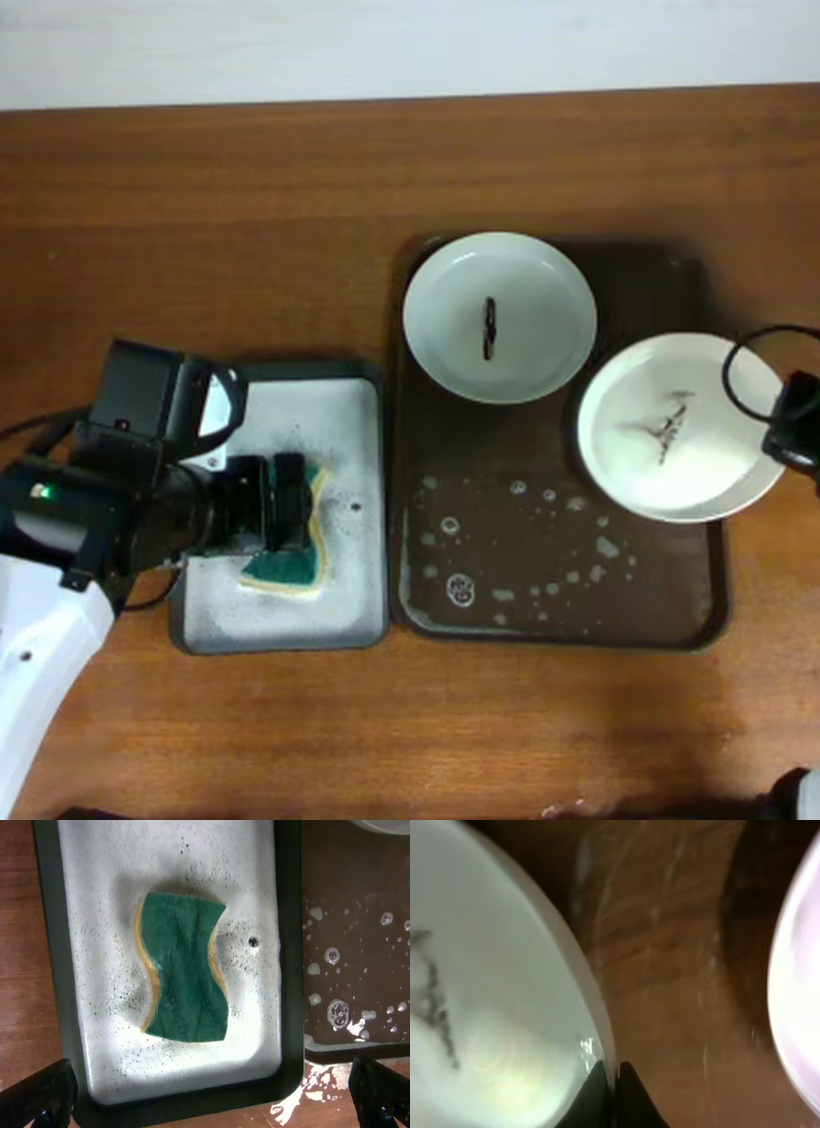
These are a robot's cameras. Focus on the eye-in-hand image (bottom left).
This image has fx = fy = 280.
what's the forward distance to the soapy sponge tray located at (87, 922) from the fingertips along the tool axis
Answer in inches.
About 5.7 in.
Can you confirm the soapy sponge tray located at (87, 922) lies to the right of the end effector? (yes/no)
No
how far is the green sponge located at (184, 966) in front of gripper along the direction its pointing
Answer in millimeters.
Roughly 129 mm ahead of the tips.
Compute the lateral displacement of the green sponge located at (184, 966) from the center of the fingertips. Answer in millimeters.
24 mm left or so.
